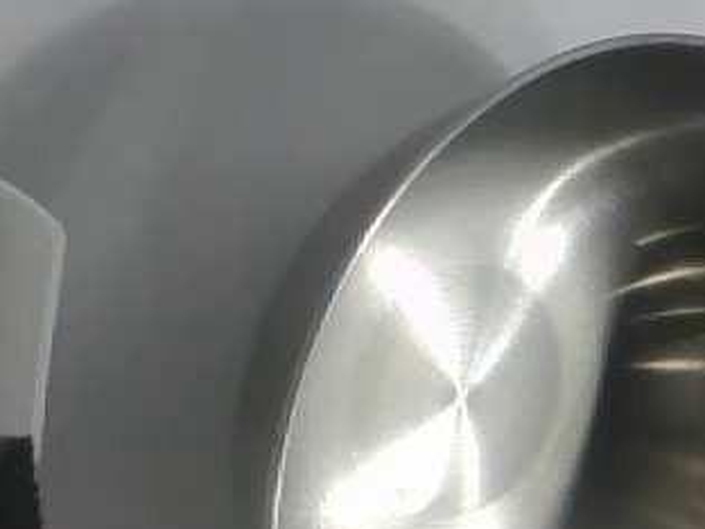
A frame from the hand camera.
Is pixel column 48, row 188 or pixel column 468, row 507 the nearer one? pixel column 48, row 188
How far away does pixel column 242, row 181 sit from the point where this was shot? ~32.3 centimeters
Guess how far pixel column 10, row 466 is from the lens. ~11.8 centimeters
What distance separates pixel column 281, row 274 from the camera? ~33.4 centimeters
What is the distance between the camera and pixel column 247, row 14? ~32.0 centimeters
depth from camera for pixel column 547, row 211 ~33.6 centimeters
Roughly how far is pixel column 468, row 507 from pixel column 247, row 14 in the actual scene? ~15.7 centimeters
